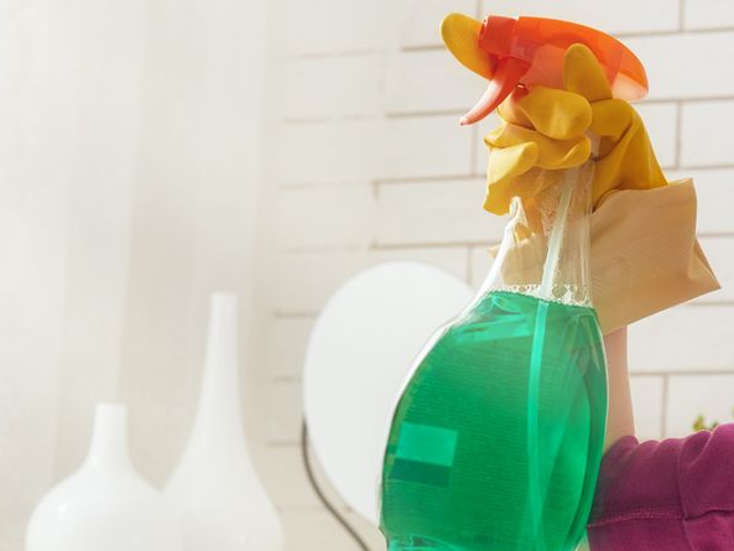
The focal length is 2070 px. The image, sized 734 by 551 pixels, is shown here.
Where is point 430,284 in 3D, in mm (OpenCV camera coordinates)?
(78, 11, 2569)

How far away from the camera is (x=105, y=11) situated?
2.53 metres

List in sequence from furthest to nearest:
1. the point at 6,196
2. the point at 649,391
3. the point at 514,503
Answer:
the point at 649,391 > the point at 6,196 > the point at 514,503

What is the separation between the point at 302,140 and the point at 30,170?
64cm

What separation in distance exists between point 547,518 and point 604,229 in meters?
0.17

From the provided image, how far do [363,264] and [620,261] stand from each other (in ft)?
6.16

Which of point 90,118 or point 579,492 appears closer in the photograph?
point 579,492

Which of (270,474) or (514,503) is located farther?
(270,474)

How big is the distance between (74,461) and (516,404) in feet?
5.00

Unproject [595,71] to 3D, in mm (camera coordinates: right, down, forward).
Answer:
(116, -104, 1049)

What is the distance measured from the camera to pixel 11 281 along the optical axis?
235cm

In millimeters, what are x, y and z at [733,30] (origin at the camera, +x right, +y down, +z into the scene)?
(494, -332, 2774)

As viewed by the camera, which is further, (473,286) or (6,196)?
(473,286)

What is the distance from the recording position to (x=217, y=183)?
2797 millimetres

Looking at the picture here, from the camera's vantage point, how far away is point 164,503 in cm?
222

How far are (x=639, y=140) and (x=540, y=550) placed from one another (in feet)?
0.75

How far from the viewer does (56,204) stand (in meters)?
2.43

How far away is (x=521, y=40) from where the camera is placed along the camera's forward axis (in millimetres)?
1058

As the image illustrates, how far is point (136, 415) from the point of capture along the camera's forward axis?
2.61 meters

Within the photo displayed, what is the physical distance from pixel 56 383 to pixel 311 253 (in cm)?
63

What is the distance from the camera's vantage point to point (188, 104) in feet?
8.95

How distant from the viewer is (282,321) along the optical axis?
9.80ft

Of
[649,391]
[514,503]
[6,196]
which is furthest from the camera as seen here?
[649,391]
